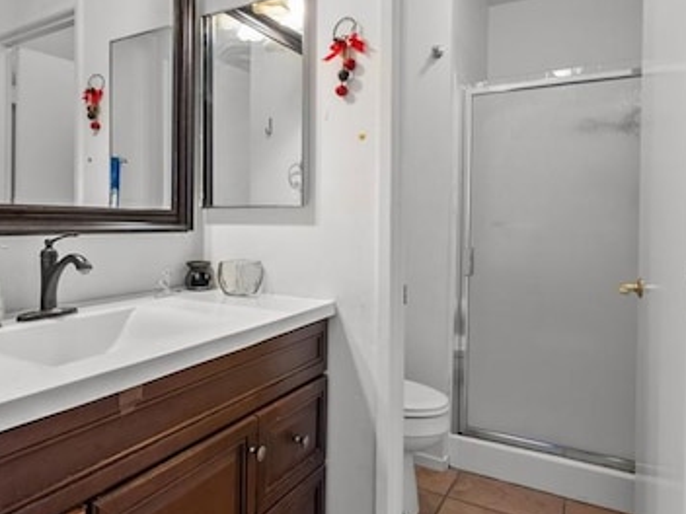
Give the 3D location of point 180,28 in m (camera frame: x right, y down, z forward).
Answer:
(-0.54, -0.75, 1.64)

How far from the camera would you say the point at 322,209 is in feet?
5.22

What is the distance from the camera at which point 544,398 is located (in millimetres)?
2547

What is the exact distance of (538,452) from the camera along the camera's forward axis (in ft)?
8.15

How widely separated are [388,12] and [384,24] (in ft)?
0.11

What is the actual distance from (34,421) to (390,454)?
1.05 meters

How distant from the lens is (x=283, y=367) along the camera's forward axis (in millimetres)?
1376

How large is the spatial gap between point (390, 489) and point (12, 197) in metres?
1.27

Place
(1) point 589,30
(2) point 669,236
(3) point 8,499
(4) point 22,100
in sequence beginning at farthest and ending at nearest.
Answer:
(1) point 589,30 → (2) point 669,236 → (4) point 22,100 → (3) point 8,499

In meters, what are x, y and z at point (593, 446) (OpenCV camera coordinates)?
(1.03, 0.79, 2.46)

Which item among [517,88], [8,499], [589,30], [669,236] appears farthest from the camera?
[589,30]

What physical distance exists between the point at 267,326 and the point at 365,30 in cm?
88

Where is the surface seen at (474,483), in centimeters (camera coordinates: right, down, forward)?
(55, 97, 246)

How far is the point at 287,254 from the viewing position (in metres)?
1.65

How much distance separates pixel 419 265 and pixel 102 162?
5.33 ft

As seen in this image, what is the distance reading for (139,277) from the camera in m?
1.60

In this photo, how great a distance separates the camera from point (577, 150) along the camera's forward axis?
96.8 inches

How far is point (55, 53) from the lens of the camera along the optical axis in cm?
128

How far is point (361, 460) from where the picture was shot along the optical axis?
1.58 m

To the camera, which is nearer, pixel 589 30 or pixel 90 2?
pixel 90 2

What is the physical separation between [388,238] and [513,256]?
1.28 meters

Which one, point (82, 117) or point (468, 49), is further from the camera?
point (468, 49)

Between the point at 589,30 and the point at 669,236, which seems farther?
the point at 589,30
